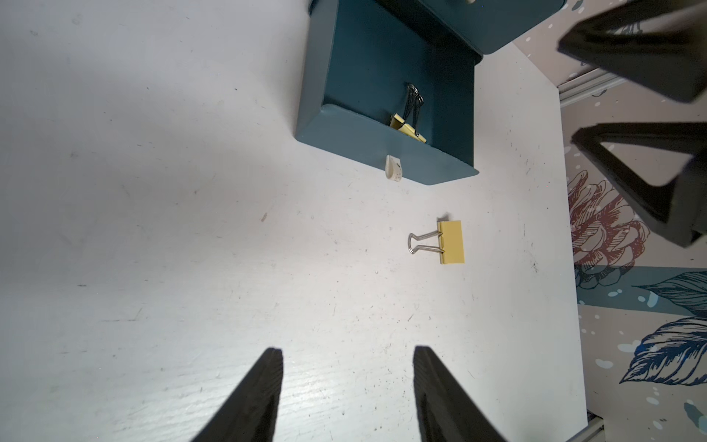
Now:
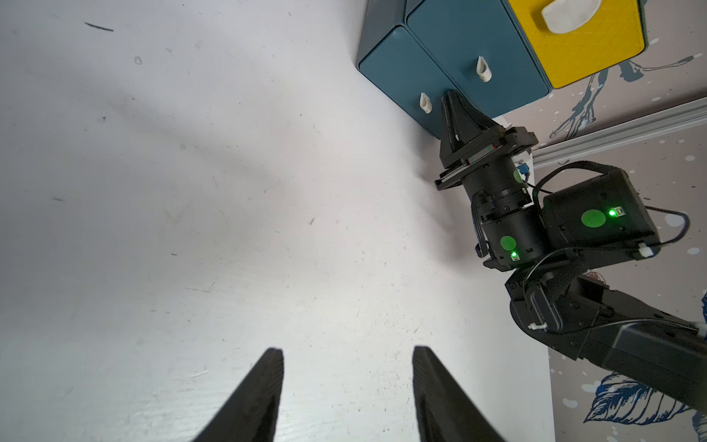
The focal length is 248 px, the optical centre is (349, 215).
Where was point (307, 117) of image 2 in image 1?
[245, 91]
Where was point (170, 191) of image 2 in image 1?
[66, 212]
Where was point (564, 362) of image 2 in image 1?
[598, 321]
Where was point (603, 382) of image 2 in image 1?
[644, 342]
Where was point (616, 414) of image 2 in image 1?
[659, 375]
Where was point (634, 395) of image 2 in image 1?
[681, 354]
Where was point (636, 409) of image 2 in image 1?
[682, 369]
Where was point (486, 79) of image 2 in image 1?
[470, 1]
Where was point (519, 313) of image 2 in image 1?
moved
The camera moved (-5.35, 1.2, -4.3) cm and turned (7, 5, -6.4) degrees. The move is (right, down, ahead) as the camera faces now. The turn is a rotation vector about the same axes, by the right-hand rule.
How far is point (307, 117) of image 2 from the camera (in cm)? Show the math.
In image 1: (245, 91)
Lens distortion: small, but non-square pixels can throw off triangulation
Depth ≈ 25.7 cm
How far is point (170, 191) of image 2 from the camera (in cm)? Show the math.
In image 1: (66, 212)
Lens distortion: small
With the camera's turn undone = (66, 212) rotated by (-7, -5, 6.4) degrees = (12, 207)
Shift in x = 12 - 170 = -158 px
Pixels from centre = 12 - 349 = -337 px
Depth = (focal length * move right - pixels from centre * move ahead) / shift = (248 * (-5.35) - (-337) * (-4.3)) / (-158) = (-1326.8 - 1449.1) / (-158) = -2775.9 / (-158) = 17.6 cm
